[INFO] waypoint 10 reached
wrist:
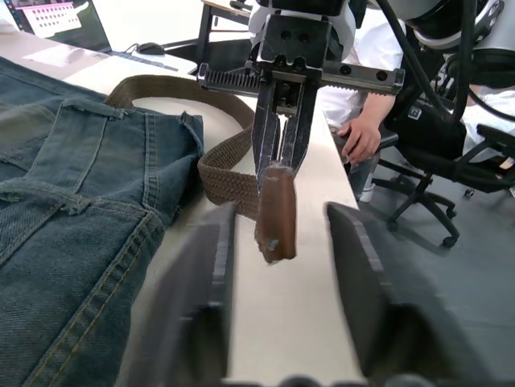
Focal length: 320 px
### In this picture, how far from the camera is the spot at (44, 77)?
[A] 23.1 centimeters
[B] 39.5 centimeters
[B] 39.5 centimeters

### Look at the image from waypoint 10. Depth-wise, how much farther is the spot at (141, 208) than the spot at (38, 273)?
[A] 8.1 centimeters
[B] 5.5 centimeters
[B] 5.5 centimeters

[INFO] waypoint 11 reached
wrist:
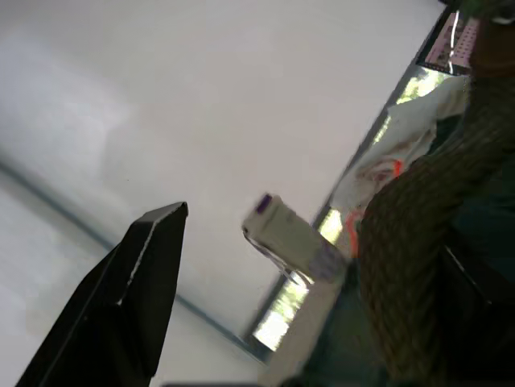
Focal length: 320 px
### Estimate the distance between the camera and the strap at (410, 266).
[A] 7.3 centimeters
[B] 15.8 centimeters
[A] 7.3 centimeters

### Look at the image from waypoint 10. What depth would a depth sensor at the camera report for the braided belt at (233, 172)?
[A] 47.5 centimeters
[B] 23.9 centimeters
[B] 23.9 centimeters

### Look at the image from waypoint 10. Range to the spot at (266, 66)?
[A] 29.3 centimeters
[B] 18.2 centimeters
[B] 18.2 centimeters

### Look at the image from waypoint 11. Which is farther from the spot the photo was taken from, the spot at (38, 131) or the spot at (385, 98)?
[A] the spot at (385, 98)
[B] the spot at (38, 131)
[A] the spot at (385, 98)

